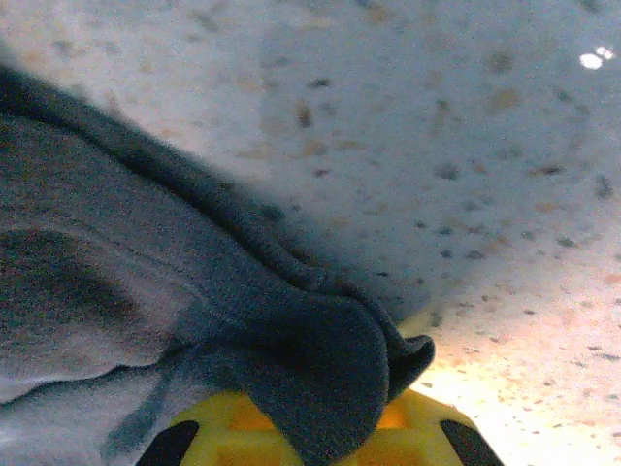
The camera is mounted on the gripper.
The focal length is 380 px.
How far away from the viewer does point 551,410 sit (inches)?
3.4

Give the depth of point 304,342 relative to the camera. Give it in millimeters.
74

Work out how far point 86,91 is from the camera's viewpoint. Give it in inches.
2.2

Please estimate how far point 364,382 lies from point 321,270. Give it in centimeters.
2.2

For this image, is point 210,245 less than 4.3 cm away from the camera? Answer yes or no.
no

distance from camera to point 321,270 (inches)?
2.7

